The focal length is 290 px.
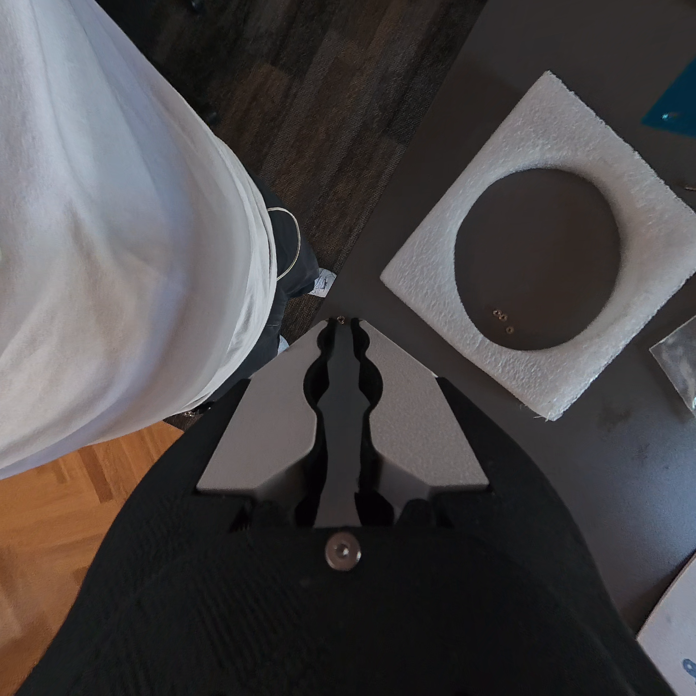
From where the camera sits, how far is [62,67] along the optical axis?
0.110 meters

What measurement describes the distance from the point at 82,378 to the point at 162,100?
0.491ft

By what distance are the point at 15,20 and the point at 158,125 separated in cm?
5.4

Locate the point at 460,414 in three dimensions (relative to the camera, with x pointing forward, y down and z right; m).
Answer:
(0.082, 0.019, 0.032)

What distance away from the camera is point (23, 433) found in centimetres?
13.2

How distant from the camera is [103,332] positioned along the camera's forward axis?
133 millimetres

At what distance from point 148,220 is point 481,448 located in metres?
0.167

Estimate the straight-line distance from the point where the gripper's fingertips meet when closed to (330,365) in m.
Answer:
0.025

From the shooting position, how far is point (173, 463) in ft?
0.228

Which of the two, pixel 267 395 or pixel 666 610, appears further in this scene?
pixel 666 610

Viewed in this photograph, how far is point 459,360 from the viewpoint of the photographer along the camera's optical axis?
15.8 centimetres

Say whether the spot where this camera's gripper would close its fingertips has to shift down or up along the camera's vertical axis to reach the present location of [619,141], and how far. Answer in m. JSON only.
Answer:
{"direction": "up", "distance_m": 0.082}

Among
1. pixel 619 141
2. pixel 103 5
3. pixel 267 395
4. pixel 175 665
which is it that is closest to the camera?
pixel 175 665

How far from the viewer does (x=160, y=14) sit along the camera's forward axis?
109.6 cm

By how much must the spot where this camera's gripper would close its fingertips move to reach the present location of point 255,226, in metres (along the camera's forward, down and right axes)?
(0.108, -0.095, -0.081)

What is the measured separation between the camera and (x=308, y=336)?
4.65 inches

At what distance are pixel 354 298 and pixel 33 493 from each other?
75.64 inches

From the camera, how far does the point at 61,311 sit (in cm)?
11.9

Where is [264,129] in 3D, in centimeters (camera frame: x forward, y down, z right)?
(114.1, -85.5, -32.5)

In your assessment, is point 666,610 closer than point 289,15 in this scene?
Yes

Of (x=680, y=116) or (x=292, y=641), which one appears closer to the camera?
(x=292, y=641)

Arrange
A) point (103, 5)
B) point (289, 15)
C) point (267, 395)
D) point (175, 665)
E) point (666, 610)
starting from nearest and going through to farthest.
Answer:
point (175, 665) → point (267, 395) → point (666, 610) → point (103, 5) → point (289, 15)

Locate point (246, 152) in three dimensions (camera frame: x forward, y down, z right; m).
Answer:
(1.152, -0.770, -0.400)

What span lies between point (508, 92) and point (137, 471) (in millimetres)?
1665

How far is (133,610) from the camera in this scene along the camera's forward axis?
0.044 m

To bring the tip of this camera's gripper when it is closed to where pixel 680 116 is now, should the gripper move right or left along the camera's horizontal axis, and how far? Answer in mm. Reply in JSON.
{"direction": "right", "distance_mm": 167}

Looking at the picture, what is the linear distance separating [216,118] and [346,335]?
1383mm
